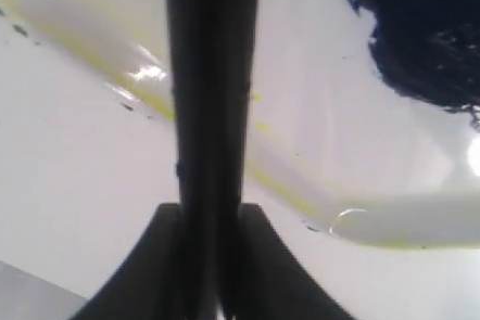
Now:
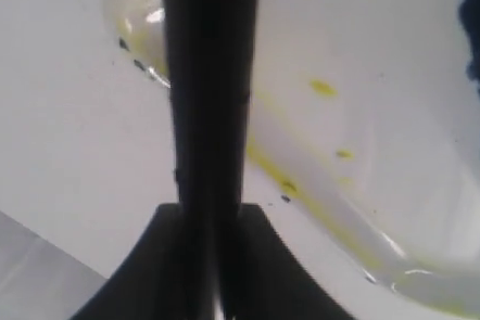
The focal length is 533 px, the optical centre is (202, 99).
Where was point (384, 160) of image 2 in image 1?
[287, 94]
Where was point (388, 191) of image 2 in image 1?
[300, 129]
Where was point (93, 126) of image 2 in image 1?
[10, 119]
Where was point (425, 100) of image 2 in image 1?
[303, 19]
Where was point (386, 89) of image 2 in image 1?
[265, 15]
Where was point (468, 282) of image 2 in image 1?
[399, 212]
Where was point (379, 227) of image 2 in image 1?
[304, 170]
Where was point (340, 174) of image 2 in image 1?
[253, 120]
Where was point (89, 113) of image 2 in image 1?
[1, 105]
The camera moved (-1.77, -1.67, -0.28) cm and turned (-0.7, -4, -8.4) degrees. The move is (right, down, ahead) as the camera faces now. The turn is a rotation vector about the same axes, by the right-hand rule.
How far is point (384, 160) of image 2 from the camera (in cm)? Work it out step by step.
In image 1: (287, 94)
Lens distortion: small
With the camera's turn undone = (287, 94) rotated by (0.7, 4, 8.4) degrees = (326, 103)
Parallax in x = 326 - 384 = -58 px
Pixels from centre = 326 - 202 = 124 px
Depth = (focal length * move right - pixels from centre * move ahead) / parallax = (533 * (-1.77) - 124 * (-0.28)) / (-58) = (-943.41 - (-34.72)) / (-58) = -908.69 / (-58) = 15.7 cm
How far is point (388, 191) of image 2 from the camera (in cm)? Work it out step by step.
In image 1: (300, 129)
Lens distortion: small
With the camera's turn undone = (300, 129) rotated by (0.7, 4, 8.4) degrees = (334, 140)
Parallax in x = 334 - 388 = -54 px
Pixels from centre = 334 - 202 = 132 px
Depth = (focal length * move right - pixels from centre * move ahead) / parallax = (533 * (-1.77) - 132 * (-0.28)) / (-54) = (-943.41 - (-36.96)) / (-54) = -906.45 / (-54) = 16.8 cm
